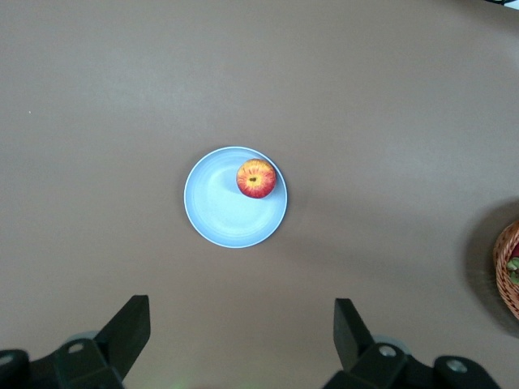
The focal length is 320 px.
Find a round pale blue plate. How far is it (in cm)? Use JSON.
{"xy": [235, 220], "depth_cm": 63.7}
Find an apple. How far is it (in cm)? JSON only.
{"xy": [256, 173], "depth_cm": 56.3}
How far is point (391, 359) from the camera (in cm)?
10.1
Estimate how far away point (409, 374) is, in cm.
9.9
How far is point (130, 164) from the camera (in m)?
0.62
